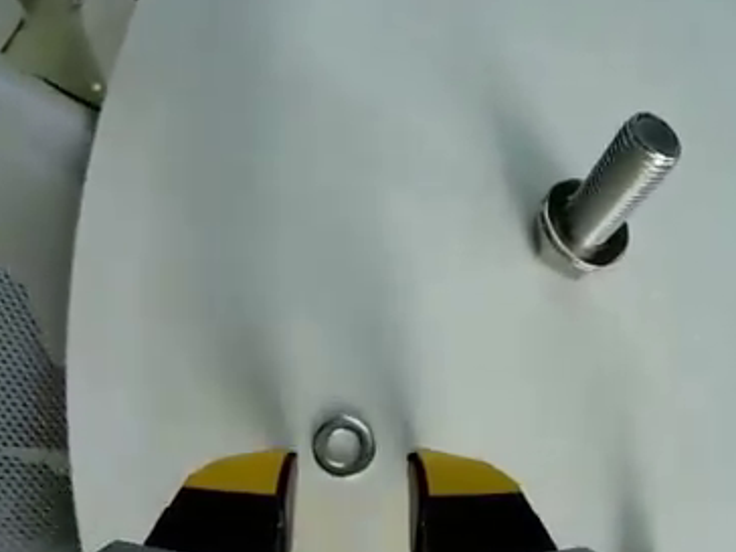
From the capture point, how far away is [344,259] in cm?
15.3

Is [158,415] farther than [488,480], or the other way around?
[158,415]

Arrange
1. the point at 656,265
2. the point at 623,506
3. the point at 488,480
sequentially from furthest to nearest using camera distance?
the point at 656,265, the point at 623,506, the point at 488,480

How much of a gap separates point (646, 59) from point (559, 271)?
19.3cm

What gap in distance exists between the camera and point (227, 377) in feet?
0.44

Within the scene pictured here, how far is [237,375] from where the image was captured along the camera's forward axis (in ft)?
0.45

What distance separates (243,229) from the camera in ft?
0.52

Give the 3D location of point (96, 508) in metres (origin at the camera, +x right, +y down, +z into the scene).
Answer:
(-0.094, 0.084, 0.113)

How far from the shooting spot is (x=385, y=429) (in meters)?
0.13

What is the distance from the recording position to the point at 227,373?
0.14m

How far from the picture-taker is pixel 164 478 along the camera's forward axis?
120 mm

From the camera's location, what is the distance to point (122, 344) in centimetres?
13.8

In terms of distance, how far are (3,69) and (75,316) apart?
131 mm

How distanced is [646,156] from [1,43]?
2.59 m

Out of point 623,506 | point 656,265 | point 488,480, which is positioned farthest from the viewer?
point 656,265

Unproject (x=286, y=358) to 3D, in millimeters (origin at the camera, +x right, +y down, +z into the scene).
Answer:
(-27, 28, 138)

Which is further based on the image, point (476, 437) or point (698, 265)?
point (698, 265)

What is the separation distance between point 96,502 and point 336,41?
23.8 cm

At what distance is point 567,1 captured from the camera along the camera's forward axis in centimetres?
23.6

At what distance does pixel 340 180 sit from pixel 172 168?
7.5cm

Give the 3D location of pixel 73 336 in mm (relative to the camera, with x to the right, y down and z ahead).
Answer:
(-114, 25, 138)

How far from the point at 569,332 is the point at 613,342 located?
0.066ft

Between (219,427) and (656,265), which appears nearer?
(219,427)
